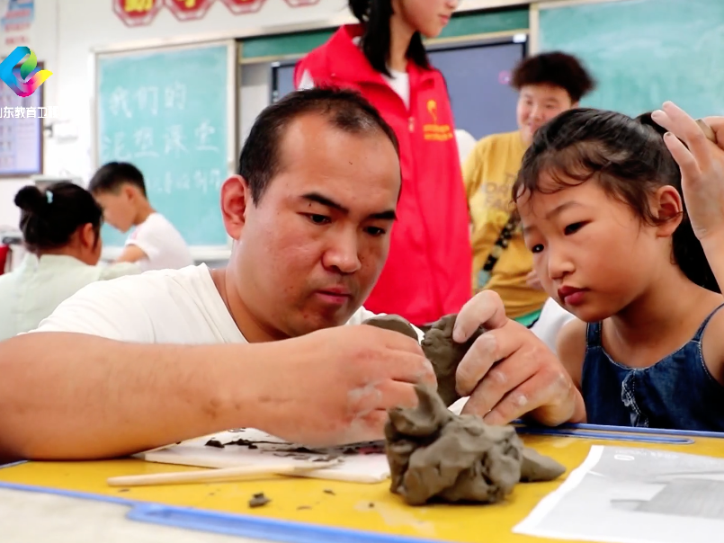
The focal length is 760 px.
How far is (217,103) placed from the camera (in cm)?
503

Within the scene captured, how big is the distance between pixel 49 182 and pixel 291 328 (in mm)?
4413

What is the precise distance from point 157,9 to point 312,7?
3.92 feet

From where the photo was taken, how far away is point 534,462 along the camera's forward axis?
70 centimetres

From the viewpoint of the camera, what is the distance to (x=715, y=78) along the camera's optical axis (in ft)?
12.3

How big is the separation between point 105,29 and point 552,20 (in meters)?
3.16

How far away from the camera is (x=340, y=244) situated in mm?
1106

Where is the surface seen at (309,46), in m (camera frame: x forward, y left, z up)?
(4.79, 0.32, 1.41)

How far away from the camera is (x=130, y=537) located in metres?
0.54

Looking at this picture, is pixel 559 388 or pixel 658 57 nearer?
pixel 559 388

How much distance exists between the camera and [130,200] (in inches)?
160

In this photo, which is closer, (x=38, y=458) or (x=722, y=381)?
(x=38, y=458)

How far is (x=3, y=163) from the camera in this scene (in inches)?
236

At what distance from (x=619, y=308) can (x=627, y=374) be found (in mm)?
160

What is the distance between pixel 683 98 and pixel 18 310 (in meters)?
3.22

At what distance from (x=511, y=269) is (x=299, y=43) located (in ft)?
9.21

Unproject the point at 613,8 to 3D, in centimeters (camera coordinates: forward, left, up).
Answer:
(394, -133, 139)

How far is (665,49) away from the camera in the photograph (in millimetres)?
3846

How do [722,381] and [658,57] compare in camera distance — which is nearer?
[722,381]

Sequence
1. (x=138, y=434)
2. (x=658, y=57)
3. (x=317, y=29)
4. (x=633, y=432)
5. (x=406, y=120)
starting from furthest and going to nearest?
(x=317, y=29), (x=658, y=57), (x=406, y=120), (x=633, y=432), (x=138, y=434)

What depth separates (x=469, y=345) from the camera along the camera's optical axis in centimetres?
100

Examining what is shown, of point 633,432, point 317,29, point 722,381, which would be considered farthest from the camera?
point 317,29

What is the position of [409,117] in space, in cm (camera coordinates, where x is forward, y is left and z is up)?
(207, -13, 42)
